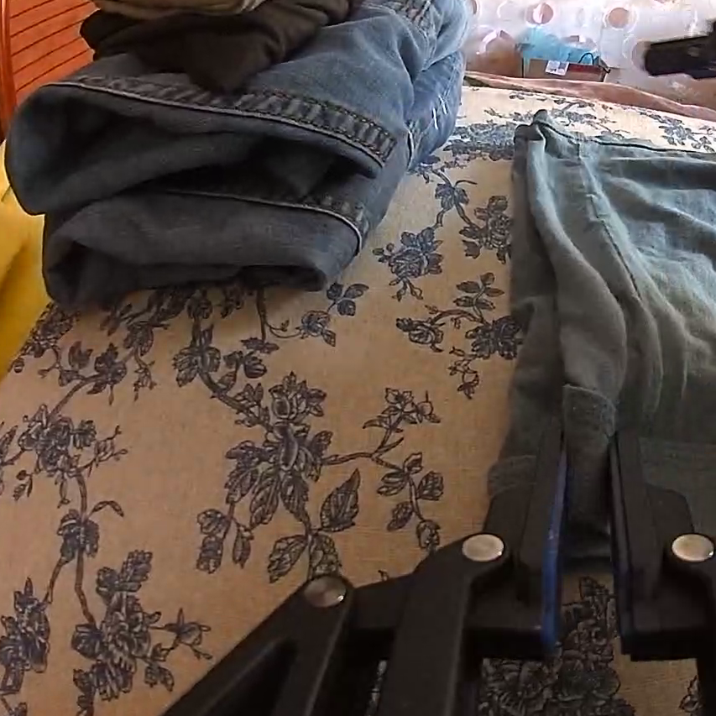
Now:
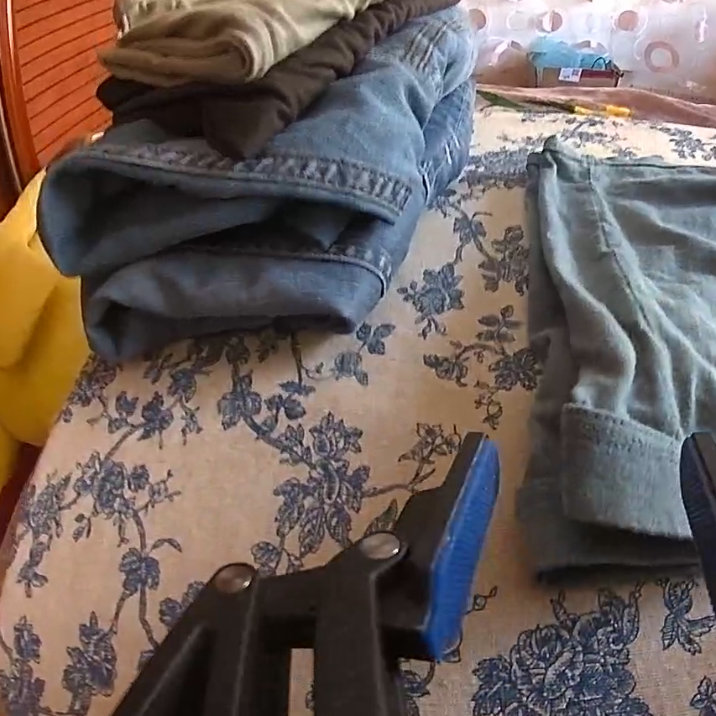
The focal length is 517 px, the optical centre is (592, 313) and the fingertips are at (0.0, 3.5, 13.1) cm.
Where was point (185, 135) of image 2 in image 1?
[166, 70]
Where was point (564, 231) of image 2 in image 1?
[552, 201]
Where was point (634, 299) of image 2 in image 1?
[626, 269]
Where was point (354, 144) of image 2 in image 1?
[341, 86]
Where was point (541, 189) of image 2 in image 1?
[530, 159]
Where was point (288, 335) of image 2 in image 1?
[254, 290]
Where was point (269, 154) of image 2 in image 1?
[251, 90]
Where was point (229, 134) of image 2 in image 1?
[212, 67]
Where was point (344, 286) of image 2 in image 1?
[318, 237]
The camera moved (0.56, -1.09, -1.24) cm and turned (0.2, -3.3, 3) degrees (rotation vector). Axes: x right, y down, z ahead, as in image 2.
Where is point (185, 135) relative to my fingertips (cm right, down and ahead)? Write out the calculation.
In image 1: (166, 70)
Lens distortion: too large to triangulate
Depth by eye ~ 14.0 cm
Right of the camera ~ -15.2 cm
Down from the camera ~ -6.7 cm
From the fingertips = (right, down, depth) - fingertips = (-15.2, -6.7, 14.0) - (0.0, 3.5, 13.1) = (-15.2, -10.2, 0.9) cm
Would closing now pinch that exact spot? no
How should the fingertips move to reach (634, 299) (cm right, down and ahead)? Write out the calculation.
In image 1: (626, 269)
Lens distortion: small
Without the rotation = (626, 269) rotated by (-0.2, 3.3, -3) degrees = (654, 268)
Parallax in y = 268 - 299 = -31 px
Pixels from centre = 268 - 313 = -45 px
Depth = (focal length * move down - pixels from centre * move ahead) / parallax = (517 * (-1.09) - (-45) * (-1.24)) / (-31) = (-563.53 - 55.8) / (-31) = -619.33 / (-31) = 20.0 cm
Right of the camera = (x - centre x) * depth / focal length = (634 - 592) * 20.0 / 517 = 1.6 cm
Down from the camera = (y - centre y) * depth / focal length = (299 - 313) * 20.0 / 517 = -0.5 cm
From the fingertips = (right, down, depth) - fingertips = (1.6, -0.5, 20.0) - (0.0, 3.5, 13.1) = (1.6, -4.0, 6.9) cm
Would closing now pinch that exact spot? no
